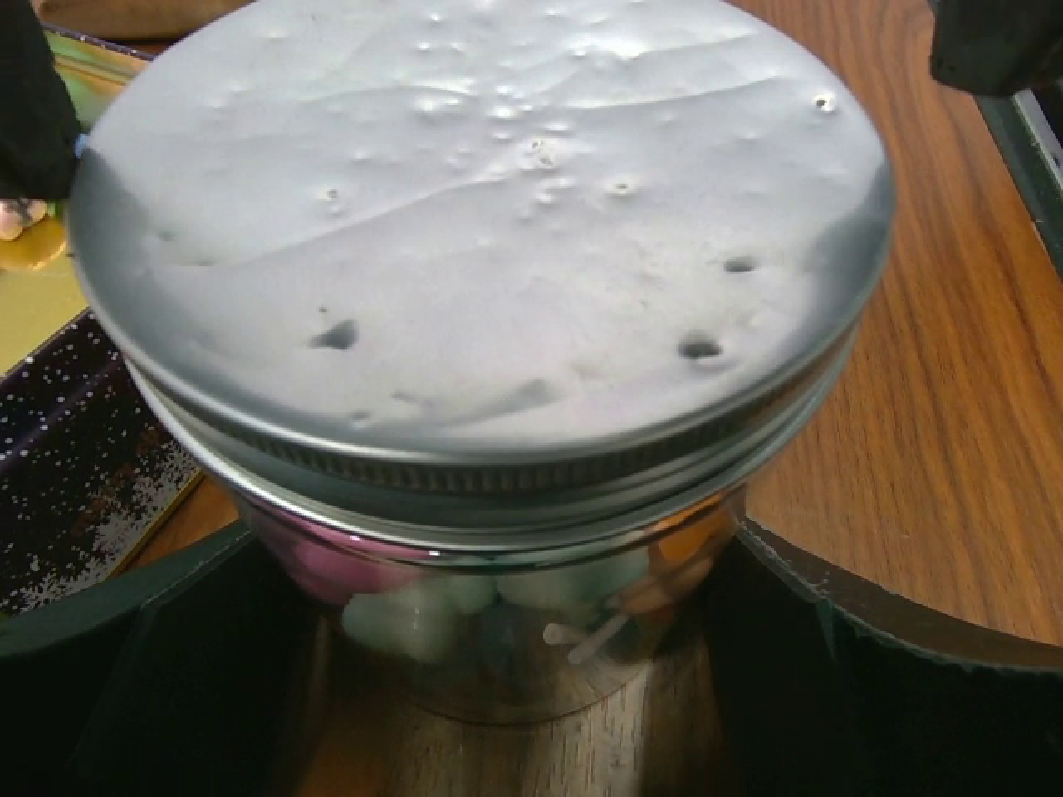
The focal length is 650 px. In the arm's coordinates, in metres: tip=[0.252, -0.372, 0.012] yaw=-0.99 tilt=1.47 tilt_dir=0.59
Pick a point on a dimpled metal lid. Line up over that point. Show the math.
Dimpled metal lid: pixel (429, 233)
Going straight down, the gripper lands at: (506, 510)
Offset right in the picture ≈ 0.000 m
Offset up in the picture ≈ -0.018 m (measured in the arm's xy plane; from this camera angle, the point appears above the landing spot)
Picture right, in the arm's axes = (cos(yaw), sin(yaw)) = (cos(-0.99), sin(-0.99)) = (0.549, -0.836)
Picture up, in the arm's axes = (-sin(yaw), cos(yaw)) = (0.836, 0.549)
Move = offset right * picture right + offset up * picture up = 0.000 * (0.549, -0.836) + (-0.018) * (0.836, 0.549) = (-0.015, -0.010) m
Target = tip + move = (0.252, -0.372) + (-0.015, -0.010) = (0.237, -0.382) m
Length of the move = sqrt((-0.015)^2 + (-0.010)^2) = 0.018 m
Already lined up (within 0.02 m)? 0.018 < 0.02, so yes
